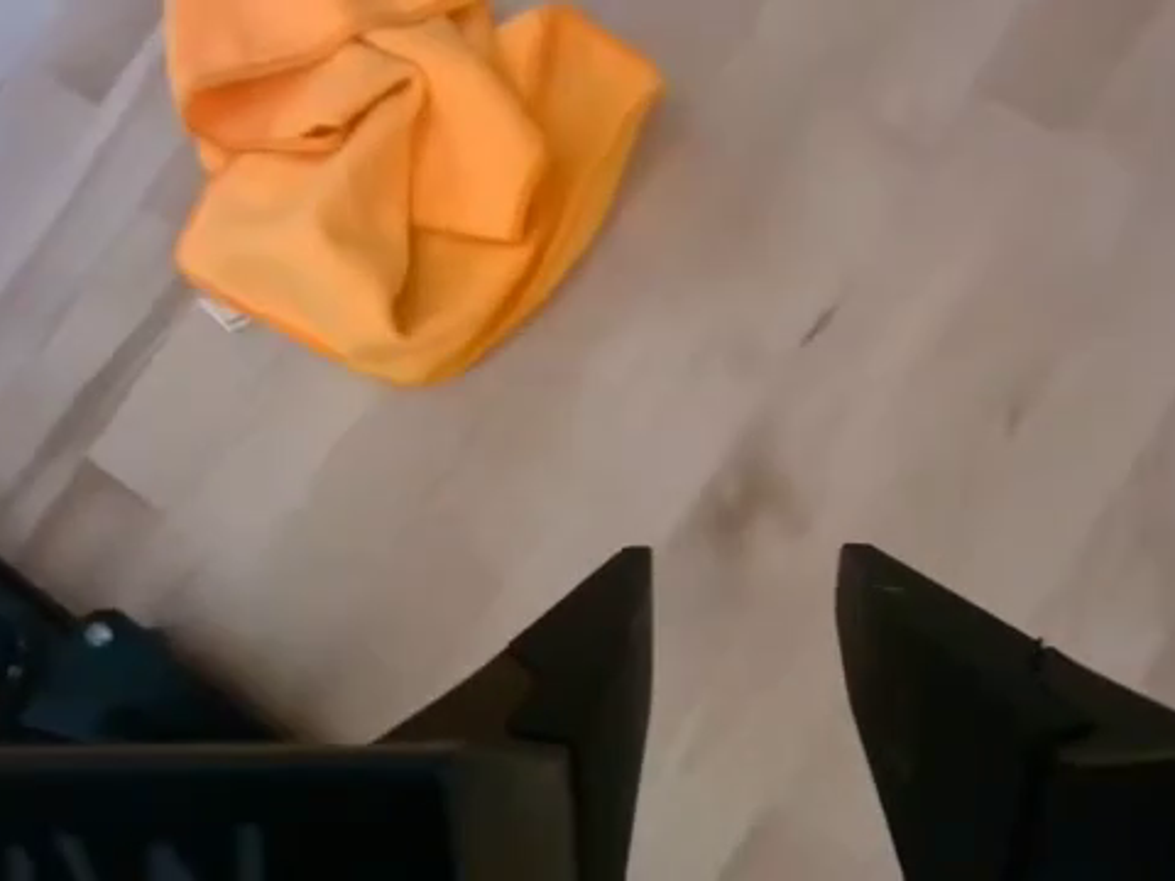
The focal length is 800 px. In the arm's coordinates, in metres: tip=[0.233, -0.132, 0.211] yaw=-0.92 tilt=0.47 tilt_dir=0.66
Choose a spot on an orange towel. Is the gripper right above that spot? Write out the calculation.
Orange towel: at (412, 133)
Going straight down, the gripper lands at: (698, 559)
Gap right in the image ≈ -0.120 m
Gap up in the image ≈ 0.178 m
Image right, in the arm's axes = (cos(yaw), sin(yaw)) = (cos(-0.92), sin(-0.92)) = (0.606, -0.796)
Image up, in the arm's axes = (-sin(yaw), cos(yaw)) = (0.796, 0.606)
Move = gap right × image right + gap up × image up = -0.120 × (0.606, -0.796) + 0.178 × (0.796, 0.606) = (0.069, 0.203) m
Target = tip + move = (0.233, -0.132) + (0.069, 0.203) = (0.302, 0.071) m
Length of the move = √(0.069² + 0.203²) = 0.214 m
Lined up (within 0.02 m)? 0.214 ≥ 0.02, so no
